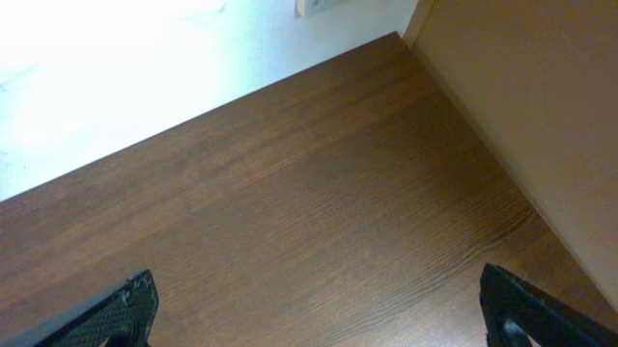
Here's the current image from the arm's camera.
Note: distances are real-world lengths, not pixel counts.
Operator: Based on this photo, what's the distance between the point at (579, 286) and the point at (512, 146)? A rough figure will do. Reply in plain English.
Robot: Best guess: 0.24 meters.
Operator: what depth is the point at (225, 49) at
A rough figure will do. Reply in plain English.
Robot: The depth is 0.42 meters.
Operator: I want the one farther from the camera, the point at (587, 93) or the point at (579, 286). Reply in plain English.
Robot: The point at (579, 286) is the farther one.
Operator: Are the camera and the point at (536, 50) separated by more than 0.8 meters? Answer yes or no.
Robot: No
